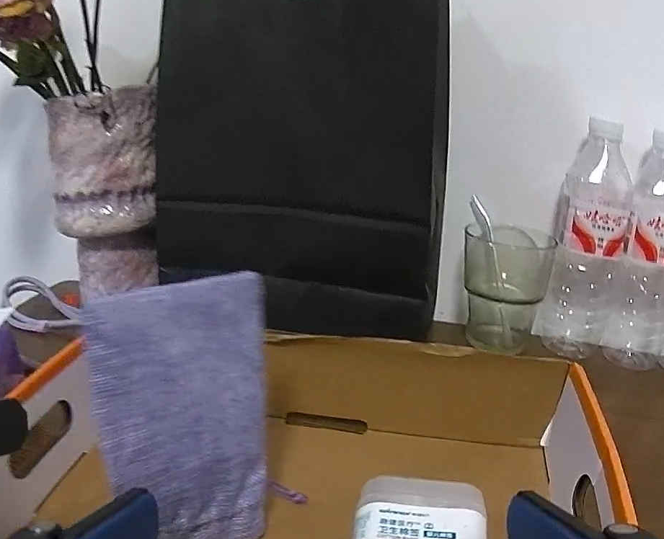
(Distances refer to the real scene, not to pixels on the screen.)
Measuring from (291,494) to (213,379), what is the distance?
0.363 ft

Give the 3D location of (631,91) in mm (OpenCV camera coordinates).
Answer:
(277, -180, 430)

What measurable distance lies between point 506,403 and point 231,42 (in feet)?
1.185

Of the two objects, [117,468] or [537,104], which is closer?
[117,468]

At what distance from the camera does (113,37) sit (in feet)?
1.832

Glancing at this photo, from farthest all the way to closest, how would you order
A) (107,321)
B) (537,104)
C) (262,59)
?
(537,104) > (262,59) > (107,321)

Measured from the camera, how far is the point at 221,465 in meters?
0.241

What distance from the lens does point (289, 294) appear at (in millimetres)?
471

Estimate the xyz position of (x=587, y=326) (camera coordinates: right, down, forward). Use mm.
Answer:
(244, 46, 470)

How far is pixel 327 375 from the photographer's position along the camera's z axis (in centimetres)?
35.8

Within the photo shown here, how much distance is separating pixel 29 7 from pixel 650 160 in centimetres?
55.4

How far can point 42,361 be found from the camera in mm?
453

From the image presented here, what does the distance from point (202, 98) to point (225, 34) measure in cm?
6.0

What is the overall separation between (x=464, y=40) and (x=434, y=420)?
346 mm

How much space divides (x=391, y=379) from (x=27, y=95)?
0.626m

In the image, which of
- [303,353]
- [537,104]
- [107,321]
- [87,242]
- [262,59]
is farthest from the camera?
[87,242]

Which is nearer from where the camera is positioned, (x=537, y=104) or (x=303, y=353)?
(x=303, y=353)

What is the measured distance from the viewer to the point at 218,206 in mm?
470

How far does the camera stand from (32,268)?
0.717m

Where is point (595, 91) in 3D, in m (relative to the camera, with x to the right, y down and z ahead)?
(0.243, -0.177, 0.442)

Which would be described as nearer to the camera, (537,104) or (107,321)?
(107,321)

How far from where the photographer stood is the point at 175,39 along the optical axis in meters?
0.436

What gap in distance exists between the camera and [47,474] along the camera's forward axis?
0.284 metres
